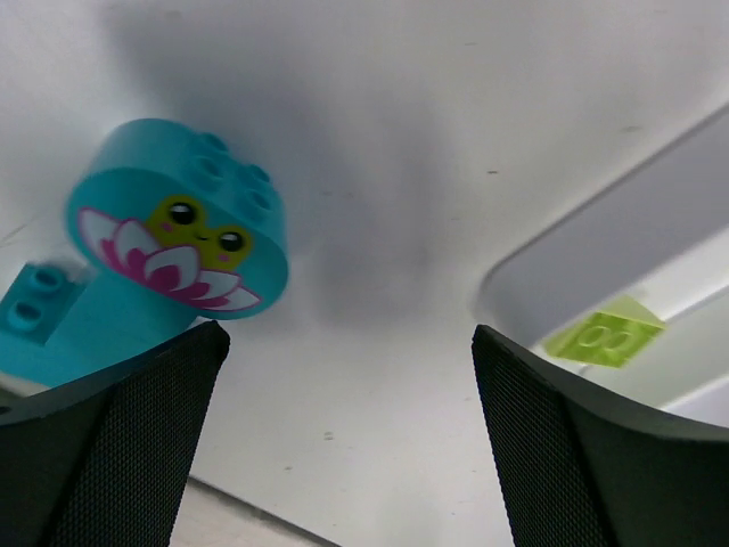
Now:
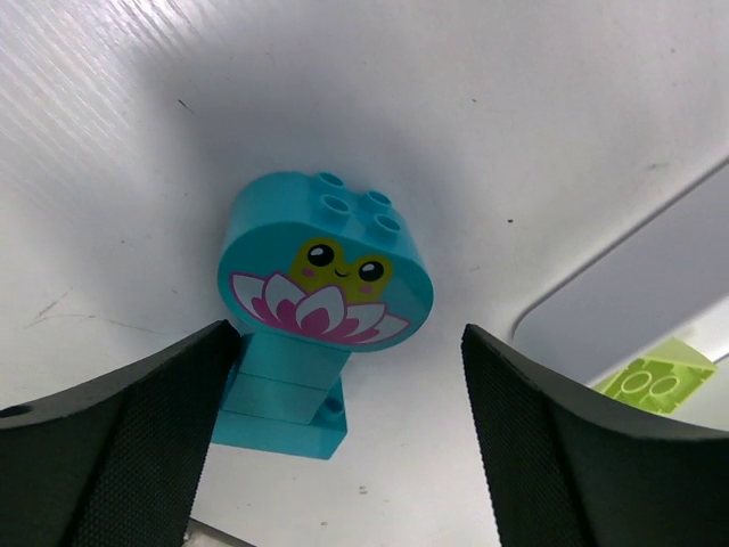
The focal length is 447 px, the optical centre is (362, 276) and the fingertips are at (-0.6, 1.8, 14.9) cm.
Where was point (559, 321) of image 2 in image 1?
[531, 274]
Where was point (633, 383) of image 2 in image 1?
[590, 337]
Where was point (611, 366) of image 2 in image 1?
[570, 318]
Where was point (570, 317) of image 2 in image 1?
[539, 271]
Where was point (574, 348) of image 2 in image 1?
[541, 299]
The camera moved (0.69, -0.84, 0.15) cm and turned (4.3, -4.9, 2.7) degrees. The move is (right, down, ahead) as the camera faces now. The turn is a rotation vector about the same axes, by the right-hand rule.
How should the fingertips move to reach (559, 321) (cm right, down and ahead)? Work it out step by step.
In image 1: (531, 274)
Lens distortion: small
Corrected for the turn = (531, 274) rotated by (-4.3, 4.9, -2.7) degrees = (577, 299)
Shift in y = 299 − 321 = -22 px
Pixels from centre = 299 − 276 = 23 px
Depth = (focal length × move down − pixels from centre × move ahead) / shift = (447 × (-0.84) − 23 × 0.15) / (-22) = (-375.48 − 3.45) / (-22) = -378.93 / (-22) = 17.2 cm
Right of the camera = (x − centre x) × depth / focal length = (559 − 362) × 17.2 / 447 = 7.6 cm
Down from the camera = (y − centre y) × depth / focal length = (321 − 276) × 17.2 / 447 = 1.7 cm
From the fingertips = (right, down, depth) − fingertips = (7.6, 1.7, 17.2) − (-0.6, 1.8, 14.9) = (8.2, -0.1, 2.3) cm
Between the fingers? no
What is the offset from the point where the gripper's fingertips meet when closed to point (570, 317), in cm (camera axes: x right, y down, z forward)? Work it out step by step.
In image 1: (539, 271)
Lens distortion: small
Corrected for the turn = (539, 271) rotated by (-4.3, 4.9, -2.7) degrees = (586, 295)
Shift in y = 295 − 317 = -22 px
Pixels from centre = 295 − 276 = 19 px
Depth = (focal length × move down − pixels from centre × move ahead) / shift = (447 × (-0.84) − 19 × 0.15) / (-22) = (-375.48 − 2.85) / (-22) = -378.33 / (-22) = 17.2 cm
Right of the camera = (x − centre x) × depth / focal length = (570 − 362) × 17.2 / 447 = 8.0 cm
Down from the camera = (y − centre y) × depth / focal length = (317 − 276) × 17.2 / 447 = 1.6 cm
From the fingertips = (right, down, depth) − fingertips = (8.0, 1.6, 17.2) − (-0.6, 1.8, 14.9) = (8.6, -0.2, 2.3) cm
Between the fingers? no
